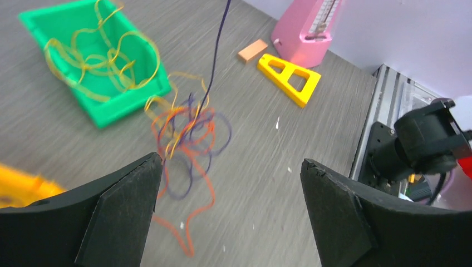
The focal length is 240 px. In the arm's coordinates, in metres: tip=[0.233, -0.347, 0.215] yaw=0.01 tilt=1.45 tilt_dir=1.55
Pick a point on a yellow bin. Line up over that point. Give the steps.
Yellow bin: pixel (25, 188)
Going straight down, the gripper lands at: (199, 229)
Error right in the image ≈ -0.175 m
Error up in the image ≈ 0.014 m
Image right, in the arm's axes = (cos(yaw), sin(yaw)) = (cos(0.01), sin(0.01)) = (1.000, 0.010)
Image up, in the arm's axes = (-sin(yaw), cos(yaw)) = (-0.010, 1.000)
Move = error right × image right + error up × image up = -0.175 × (1.000, 0.010) + 0.014 × (-0.010, 1.000) = (-0.175, 0.012) m
Goal = tip + move = (0.233, -0.347) + (-0.175, 0.012) = (0.058, -0.335) m
Distance to move = √((-0.175)² + 0.012²) = 0.175 m
Lined up before the move (within 0.02 m)? 0.175 ≥ 0.02, so no
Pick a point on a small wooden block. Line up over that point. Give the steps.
Small wooden block: pixel (254, 49)
Going straight down, the gripper lands at: (199, 229)
Error right in the image ≈ 0.084 m
Error up in the image ≈ 0.353 m
Image right, in the arm's axes = (cos(yaw), sin(yaw)) = (cos(0.01), sin(0.01)) = (1.000, 0.010)
Image up, in the arm's axes = (-sin(yaw), cos(yaw)) = (-0.010, 1.000)
Move = error right × image right + error up × image up = 0.084 × (1.000, 0.010) + 0.353 × (-0.010, 1.000) = (0.080, 0.354) m
Goal = tip + move = (0.233, -0.347) + (0.080, 0.354) = (0.313, 0.007) m
Distance to move = √(0.080² + 0.354²) = 0.363 m
Lined up before the move (within 0.02 m)? 0.363 ≥ 0.02, so no
